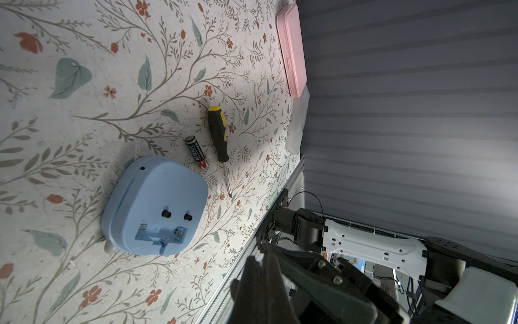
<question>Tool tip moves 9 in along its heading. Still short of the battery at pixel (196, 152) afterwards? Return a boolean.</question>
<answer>False</answer>
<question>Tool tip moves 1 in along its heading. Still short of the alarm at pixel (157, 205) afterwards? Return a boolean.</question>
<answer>True</answer>
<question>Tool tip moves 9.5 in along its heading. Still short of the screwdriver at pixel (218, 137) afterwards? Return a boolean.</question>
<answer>False</answer>
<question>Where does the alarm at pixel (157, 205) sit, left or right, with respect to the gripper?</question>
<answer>Left.</answer>
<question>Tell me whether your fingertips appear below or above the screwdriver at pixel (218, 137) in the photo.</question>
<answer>Below.</answer>
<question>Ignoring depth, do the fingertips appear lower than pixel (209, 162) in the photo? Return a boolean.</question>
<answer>True.</answer>
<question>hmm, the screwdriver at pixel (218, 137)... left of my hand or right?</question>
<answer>Left.</answer>
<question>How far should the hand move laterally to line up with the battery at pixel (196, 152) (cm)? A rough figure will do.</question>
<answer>8 cm left.</answer>
